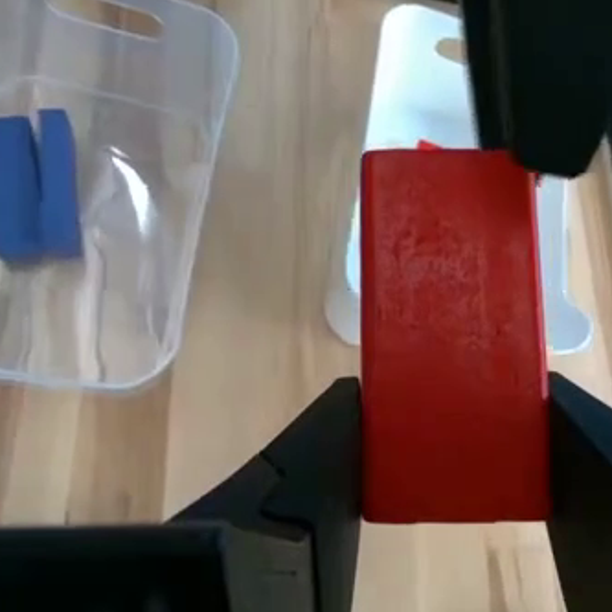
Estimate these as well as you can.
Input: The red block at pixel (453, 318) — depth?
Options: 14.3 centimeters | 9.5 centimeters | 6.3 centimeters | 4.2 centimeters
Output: 9.5 centimeters
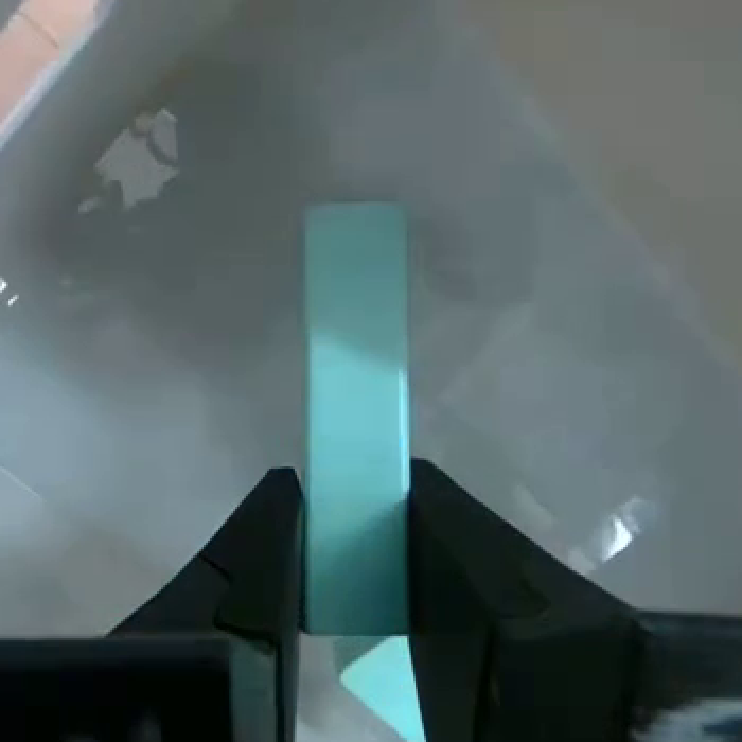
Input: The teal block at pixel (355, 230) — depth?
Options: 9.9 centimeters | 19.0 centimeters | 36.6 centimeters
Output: 9.9 centimeters
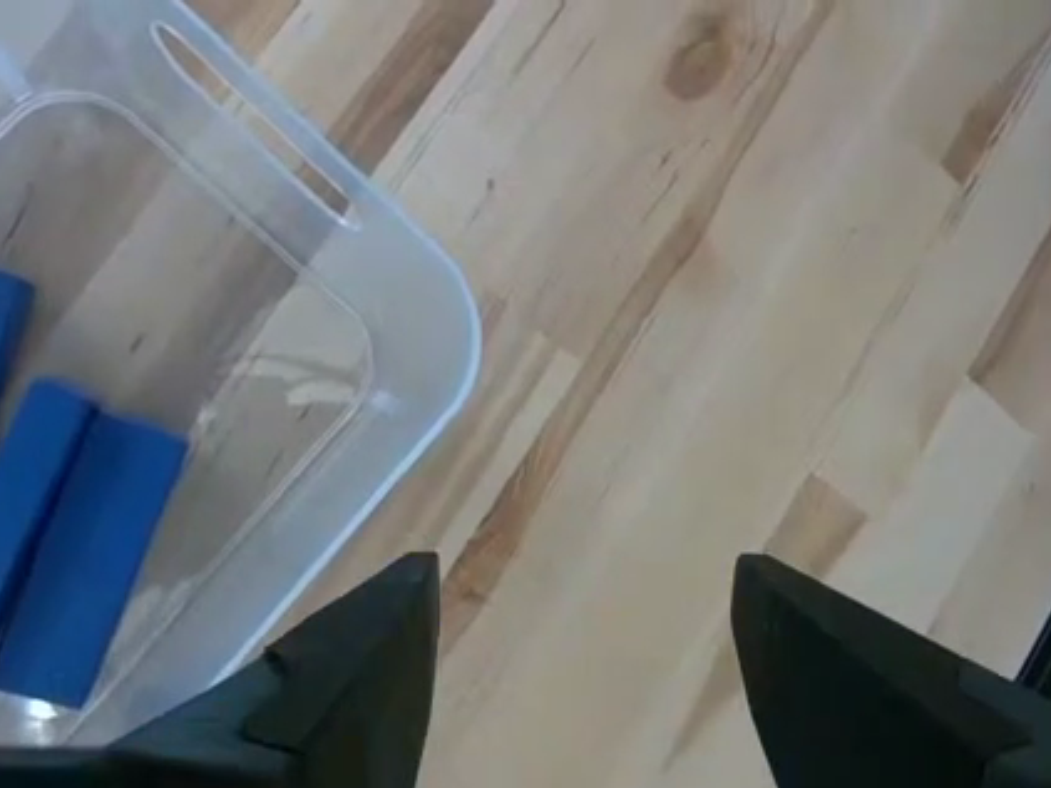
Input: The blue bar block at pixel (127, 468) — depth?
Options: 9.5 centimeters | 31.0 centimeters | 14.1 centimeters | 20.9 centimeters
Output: 20.9 centimeters
